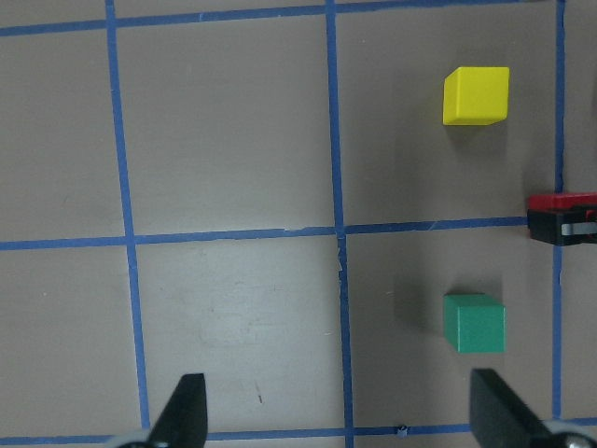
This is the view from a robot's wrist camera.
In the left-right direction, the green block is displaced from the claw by 161 millimeters right.
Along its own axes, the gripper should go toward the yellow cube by 156 millimeters right and 158 millimeters up.
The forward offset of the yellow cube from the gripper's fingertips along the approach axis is 282 millimeters.
